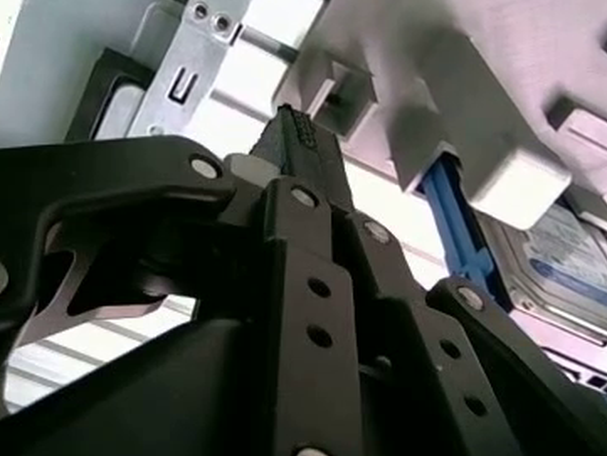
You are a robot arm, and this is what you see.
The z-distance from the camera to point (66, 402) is 2.6 inches.
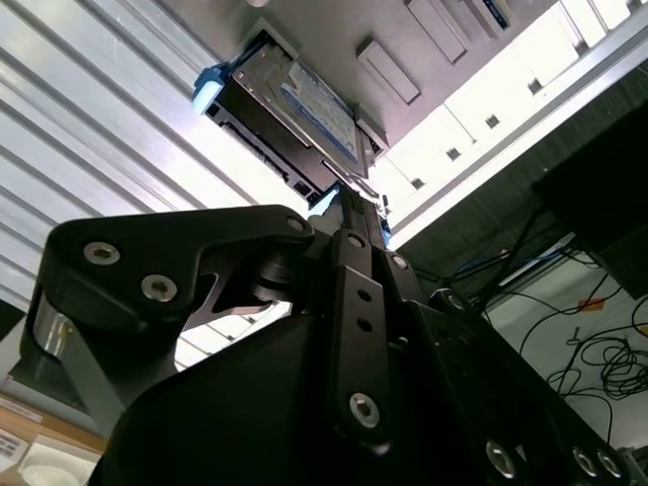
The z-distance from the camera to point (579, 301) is 52.0 inches.
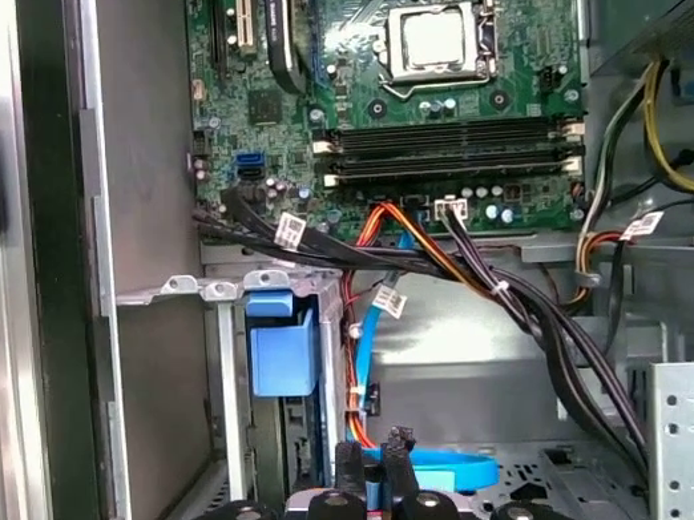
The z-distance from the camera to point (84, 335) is 7.4 inches.
